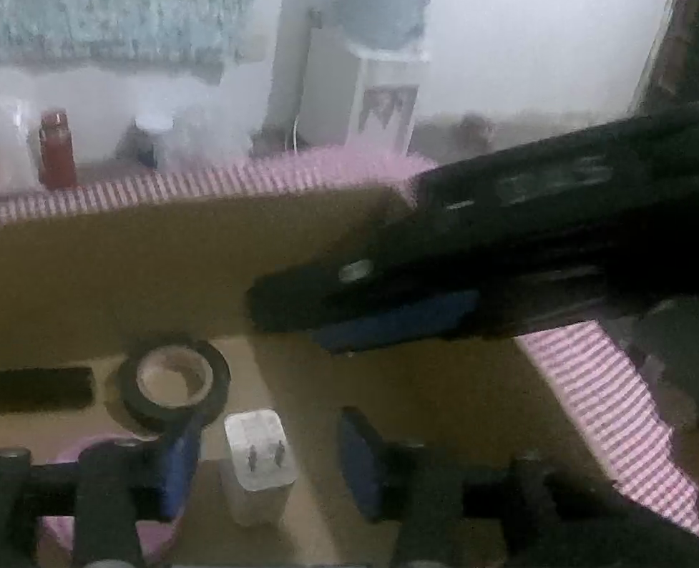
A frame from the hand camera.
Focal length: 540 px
viewer distance to pixel (677, 41) (cm): 230.9
viewer distance to pixel (167, 385) (cm): 31.3
viewer distance to pixel (85, 74) (cm): 117.1
viewer distance to pixel (264, 374) (cm): 34.0
viewer distance to pixel (148, 383) (cm): 30.9
viewer distance to pixel (466, 204) (cm): 11.7
pixel (539, 212) distance to camera (cm): 10.7
